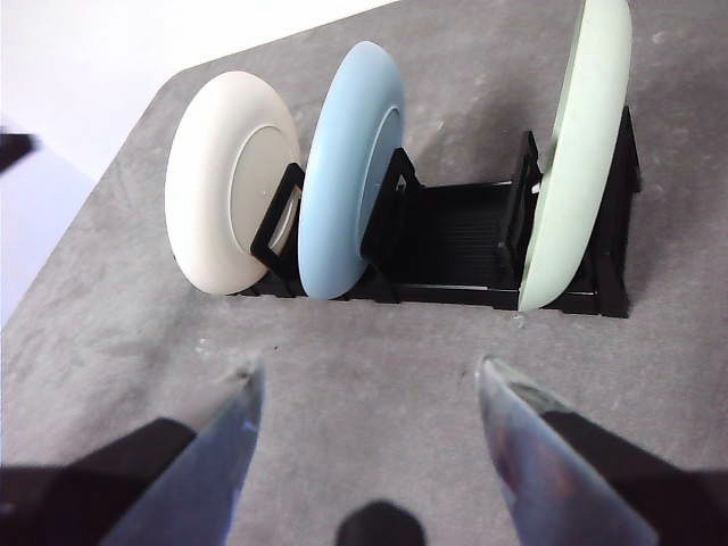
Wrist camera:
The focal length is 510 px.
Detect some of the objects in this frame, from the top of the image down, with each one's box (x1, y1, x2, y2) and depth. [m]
light blue plate: [298, 42, 404, 299]; 0.321 m
cream plate: [165, 72, 300, 295]; 0.418 m

